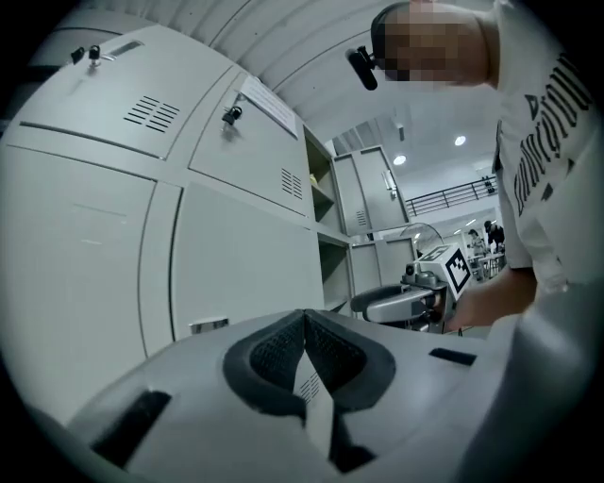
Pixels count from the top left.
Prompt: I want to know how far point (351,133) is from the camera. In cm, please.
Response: 351.2 cm, roughly.

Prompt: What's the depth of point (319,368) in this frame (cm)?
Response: I'd say 7.9 cm.

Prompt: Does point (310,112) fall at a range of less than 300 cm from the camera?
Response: Yes.

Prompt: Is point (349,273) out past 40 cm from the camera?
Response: Yes.

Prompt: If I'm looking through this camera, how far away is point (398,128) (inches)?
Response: About 124.5 in from the camera.

